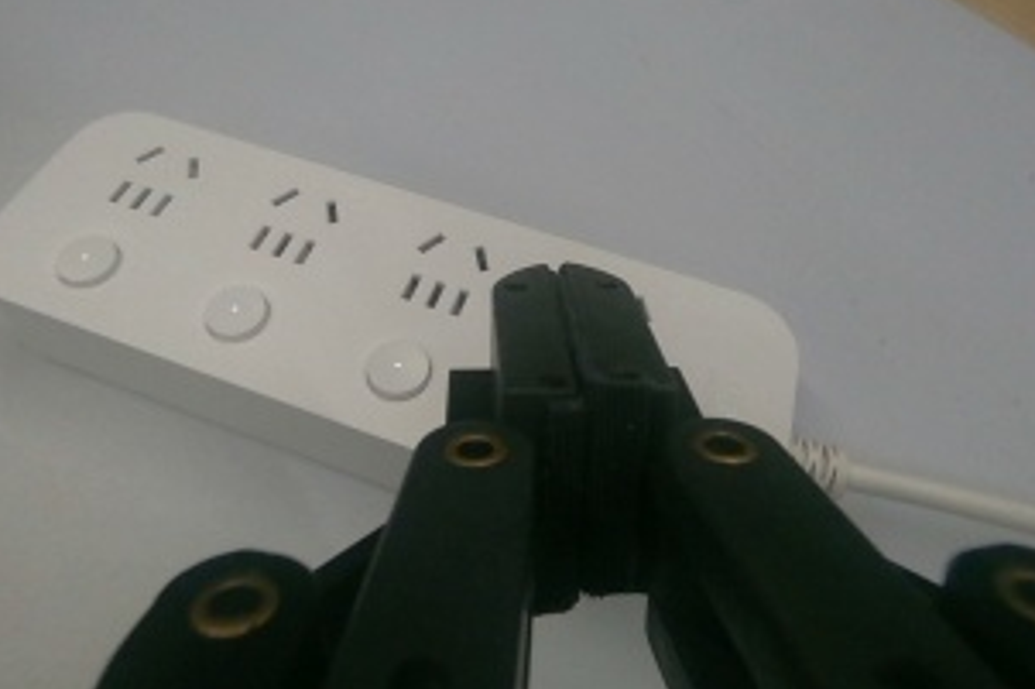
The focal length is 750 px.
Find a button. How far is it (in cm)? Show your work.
Position in the image: (399, 365)
Edges: (368, 370), (430, 370)
Size in pixels = 430 - 368 = 62 px
True size ≈ 1.4 cm
Distance from the camera = focal length * true size / size in pixels = 750 * 1.4 / 62 = 16.9 cm
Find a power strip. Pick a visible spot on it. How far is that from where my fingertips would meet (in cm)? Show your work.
Where the fingertips would meet: pixel (534, 324), depth ≈ 11.2 cm
Power strip: pixel (231, 275), depth ≈ 18.4 cm
Ahead = object depth - fingertip depth = 18.4 - 11.2 = 7.2 cm
Right of the fingertips ≈ -6.9 cm
Down from the fingertips ≈ -0.8 cm
Distance = sqrt(ahead^2 + right^2 + down^2) = sqrt(7.2^2 + (-6.9)^2 + (-0.8)^2) = 10.0 cm
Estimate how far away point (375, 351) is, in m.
0.17
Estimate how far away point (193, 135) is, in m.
0.21
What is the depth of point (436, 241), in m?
0.19
